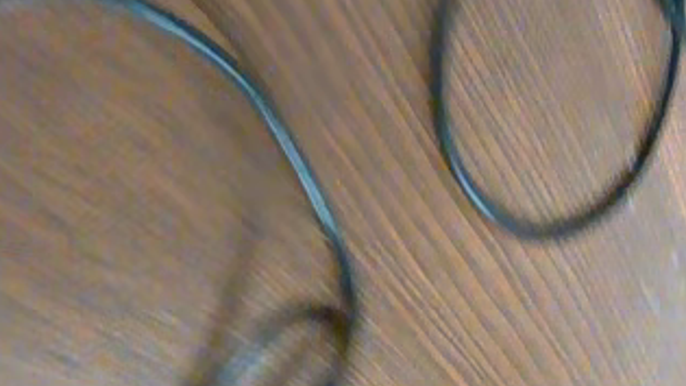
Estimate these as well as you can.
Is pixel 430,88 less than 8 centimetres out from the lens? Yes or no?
no

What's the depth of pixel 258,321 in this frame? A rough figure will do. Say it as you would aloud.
sixteen centimetres

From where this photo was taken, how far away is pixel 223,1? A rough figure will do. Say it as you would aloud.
fourteen centimetres

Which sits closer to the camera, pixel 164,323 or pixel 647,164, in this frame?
pixel 164,323

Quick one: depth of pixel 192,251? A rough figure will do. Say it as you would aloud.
fifteen centimetres

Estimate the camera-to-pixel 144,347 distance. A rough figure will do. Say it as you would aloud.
fourteen centimetres

